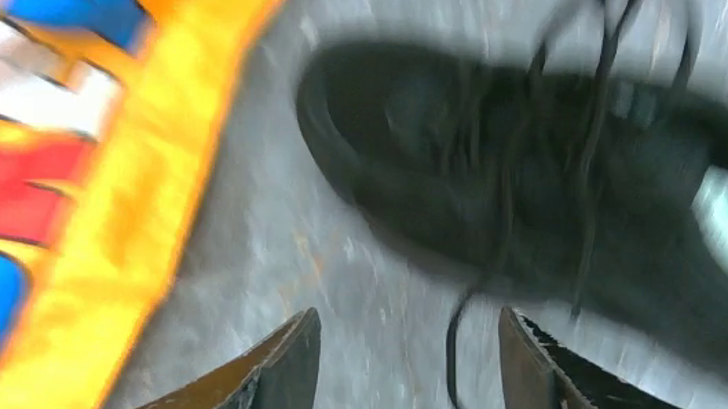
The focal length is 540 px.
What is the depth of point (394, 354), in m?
0.280
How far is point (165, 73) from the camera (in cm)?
29.0
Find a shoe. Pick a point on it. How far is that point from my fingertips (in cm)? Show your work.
Where the fingertips would meet: at (409, 321), depth ≈ 14.9 cm
Shoe: at (552, 183), depth ≈ 18.7 cm
Ahead = object depth − fingertip depth = 18.7 − 14.9 = 3.8 cm
Right of the fingertips ≈ 4.9 cm
Down from the fingertips ≈ -4.3 cm
Total distance = √(ahead² + right² + down²) = √(3.8² + 4.9² + (-4.3)²) = 7.5 cm
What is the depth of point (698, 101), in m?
0.167
